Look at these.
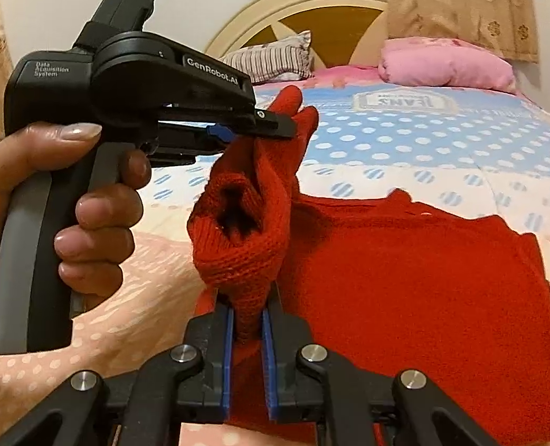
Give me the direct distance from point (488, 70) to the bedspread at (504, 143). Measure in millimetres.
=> Around 690 millimetres.
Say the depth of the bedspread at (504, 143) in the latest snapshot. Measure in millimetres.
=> Depth: 480 millimetres.
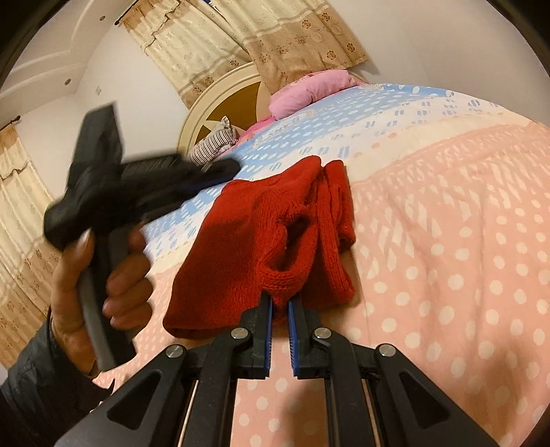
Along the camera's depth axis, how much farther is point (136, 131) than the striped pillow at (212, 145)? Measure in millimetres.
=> Something like 215 millimetres.
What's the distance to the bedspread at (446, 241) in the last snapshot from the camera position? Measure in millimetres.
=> Maybe 110 millimetres.
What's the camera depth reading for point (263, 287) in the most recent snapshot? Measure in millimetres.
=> I'd estimate 107 millimetres.
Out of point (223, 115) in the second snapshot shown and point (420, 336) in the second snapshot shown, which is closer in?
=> Pretty sure it's point (420, 336) in the second snapshot shown.
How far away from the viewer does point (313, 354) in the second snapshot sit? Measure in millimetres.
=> Roughly 69 millimetres from the viewpoint.
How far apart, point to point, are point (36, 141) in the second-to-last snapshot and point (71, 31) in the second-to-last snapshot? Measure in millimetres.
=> Somewhere around 2088 millimetres.
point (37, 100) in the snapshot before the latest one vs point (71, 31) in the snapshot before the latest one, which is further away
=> Point (71, 31) in the snapshot before the latest one lies farther out.
